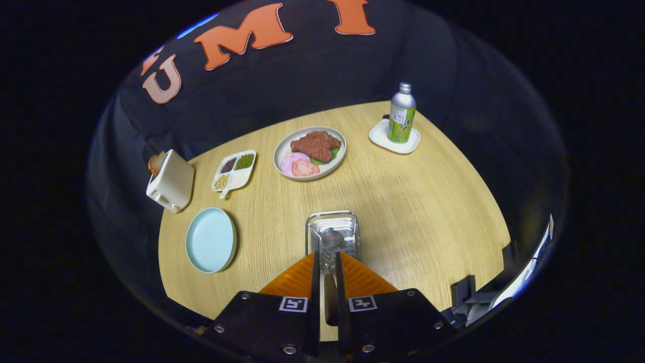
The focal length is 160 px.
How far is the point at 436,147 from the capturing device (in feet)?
1.275

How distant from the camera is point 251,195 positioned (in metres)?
0.414

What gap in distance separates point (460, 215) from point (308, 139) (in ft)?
1.499

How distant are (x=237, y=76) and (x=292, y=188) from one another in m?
0.546

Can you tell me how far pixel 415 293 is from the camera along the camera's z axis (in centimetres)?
6.2

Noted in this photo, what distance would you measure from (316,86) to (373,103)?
24.9 centimetres

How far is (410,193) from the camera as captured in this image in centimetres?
33.1

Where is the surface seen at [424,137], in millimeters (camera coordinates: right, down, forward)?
(295, -177, 418)

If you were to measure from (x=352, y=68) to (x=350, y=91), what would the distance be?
121 mm

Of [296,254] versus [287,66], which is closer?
[296,254]

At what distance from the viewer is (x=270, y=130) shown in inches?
23.40

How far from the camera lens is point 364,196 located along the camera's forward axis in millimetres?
352

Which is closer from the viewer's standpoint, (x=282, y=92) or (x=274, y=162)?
(x=274, y=162)

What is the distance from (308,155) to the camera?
1.415 ft

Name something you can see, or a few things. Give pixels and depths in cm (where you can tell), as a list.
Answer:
- table (428, 212): 29.8 cm
- tray (380, 136): 44.1 cm
- utensil handle (330, 297)

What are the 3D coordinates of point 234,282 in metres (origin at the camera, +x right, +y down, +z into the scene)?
(-0.217, 0.252, 0.280)

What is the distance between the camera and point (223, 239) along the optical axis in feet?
1.111

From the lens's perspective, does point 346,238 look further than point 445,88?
No
